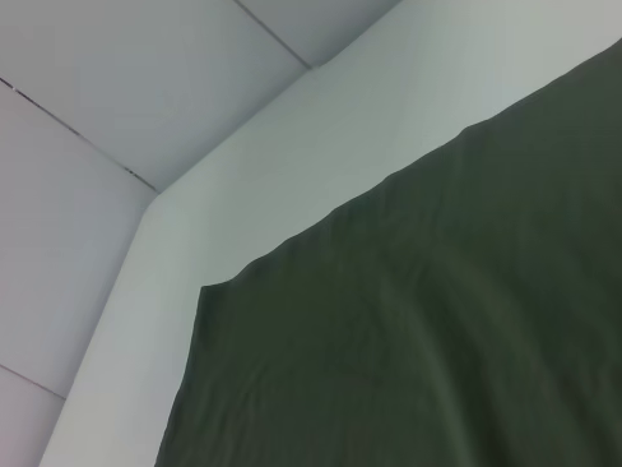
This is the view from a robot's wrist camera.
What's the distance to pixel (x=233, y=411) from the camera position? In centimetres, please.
65.0cm
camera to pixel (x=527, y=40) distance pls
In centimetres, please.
63.8cm
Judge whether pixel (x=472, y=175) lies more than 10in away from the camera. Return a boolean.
true
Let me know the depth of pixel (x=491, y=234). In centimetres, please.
52.0cm
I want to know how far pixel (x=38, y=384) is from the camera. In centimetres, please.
101.9cm
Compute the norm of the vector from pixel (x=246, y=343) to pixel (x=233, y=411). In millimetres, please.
73mm
